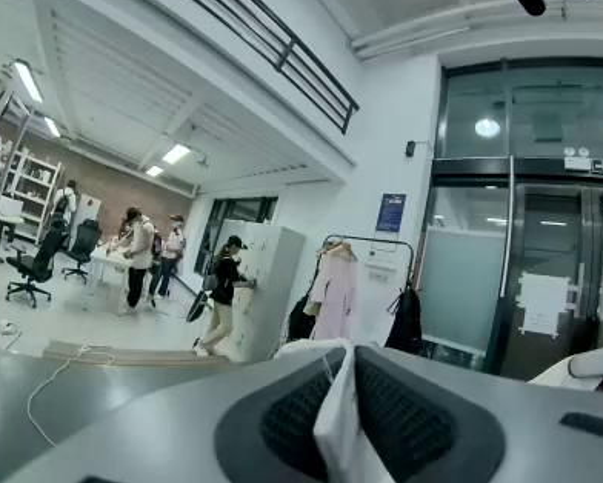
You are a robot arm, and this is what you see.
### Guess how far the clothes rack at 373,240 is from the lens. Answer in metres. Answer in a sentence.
Relative to the camera, the clothes rack at 373,240 sits at a depth of 2.547 m.

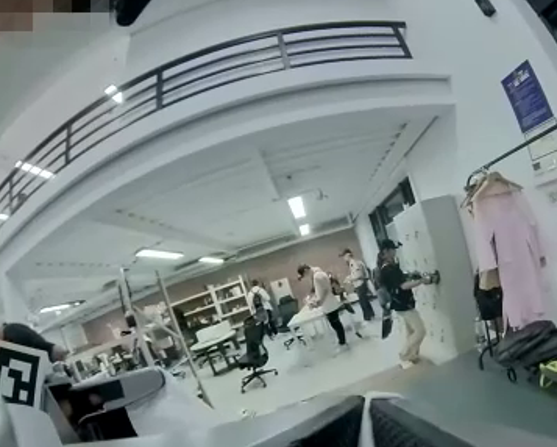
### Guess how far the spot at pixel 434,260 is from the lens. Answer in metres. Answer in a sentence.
Relative to the camera, the spot at pixel 434,260 sits at a depth of 2.122 m.

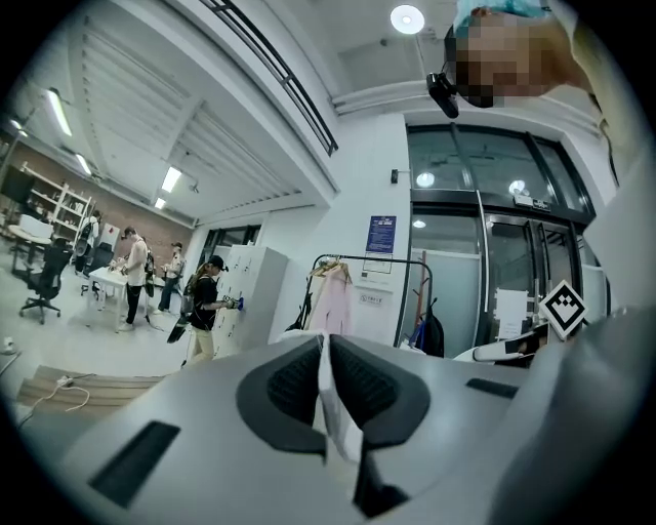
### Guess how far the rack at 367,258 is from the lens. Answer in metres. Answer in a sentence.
Relative to the camera, the rack at 367,258 sits at a depth of 1.307 m.

